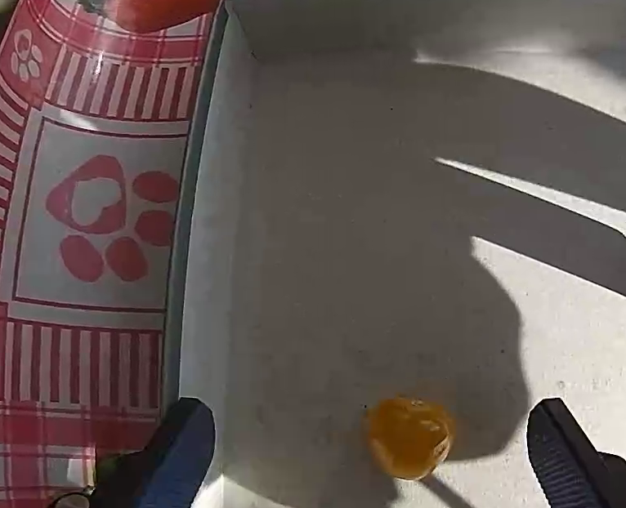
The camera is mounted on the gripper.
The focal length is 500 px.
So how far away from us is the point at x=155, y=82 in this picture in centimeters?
18.0

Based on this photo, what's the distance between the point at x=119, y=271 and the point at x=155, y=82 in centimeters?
7.4

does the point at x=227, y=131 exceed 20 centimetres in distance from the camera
no

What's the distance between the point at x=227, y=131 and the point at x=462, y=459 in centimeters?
11.7

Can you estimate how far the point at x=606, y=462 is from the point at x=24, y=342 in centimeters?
16.0

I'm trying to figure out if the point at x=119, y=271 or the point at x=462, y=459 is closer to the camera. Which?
point at x=462, y=459

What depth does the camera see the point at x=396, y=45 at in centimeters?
16.2

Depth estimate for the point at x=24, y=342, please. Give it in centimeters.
13.9

